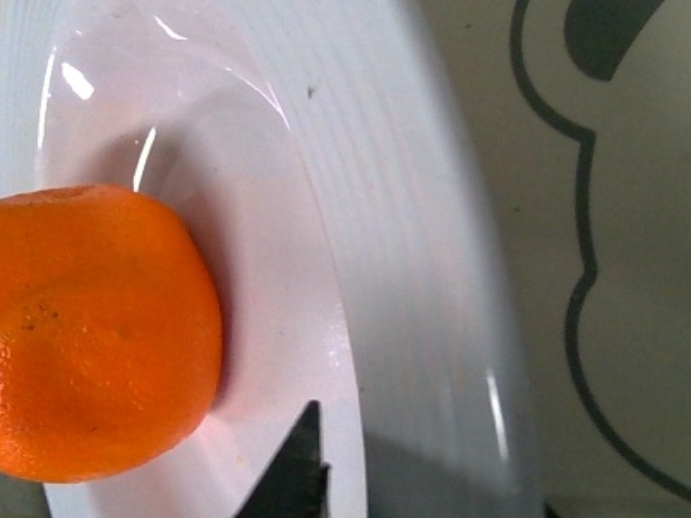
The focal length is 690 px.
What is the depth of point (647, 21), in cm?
8.4
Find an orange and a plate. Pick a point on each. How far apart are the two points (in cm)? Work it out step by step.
Orange: at (84, 306), depth: about 14.6 cm
Plate: at (218, 50), depth: about 14.0 cm
Difference across the image: about 6.0 cm
Depth difference = 14.6 - 14.0 = 0.6 cm
Straight-line distance = sqrt(difference across the image^2 + depth difference^2) = sqrt(6.0^2 + 0.6^2) = 6.0 cm
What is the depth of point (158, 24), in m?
0.146
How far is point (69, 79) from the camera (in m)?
0.178
